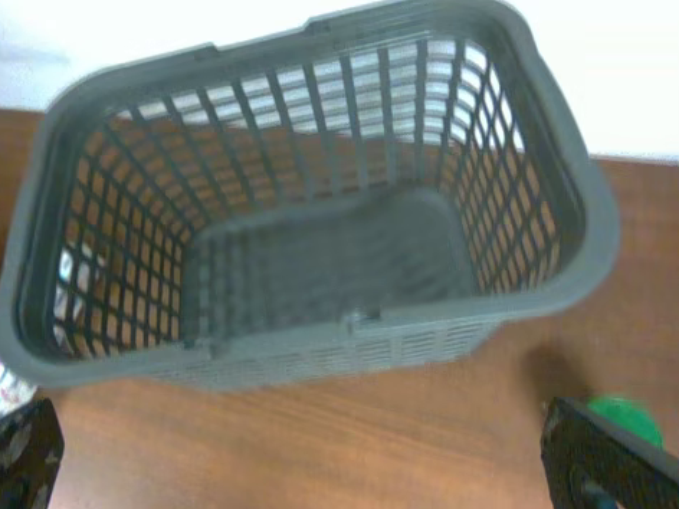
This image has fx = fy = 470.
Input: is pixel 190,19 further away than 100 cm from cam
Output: Nope
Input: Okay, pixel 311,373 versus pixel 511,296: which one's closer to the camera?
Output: Pixel 511,296
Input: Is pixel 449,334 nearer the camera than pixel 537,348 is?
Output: Yep
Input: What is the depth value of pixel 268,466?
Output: 51.8 cm
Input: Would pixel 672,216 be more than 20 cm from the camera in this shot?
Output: Yep
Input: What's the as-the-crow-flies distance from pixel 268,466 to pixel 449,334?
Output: 27.5 cm
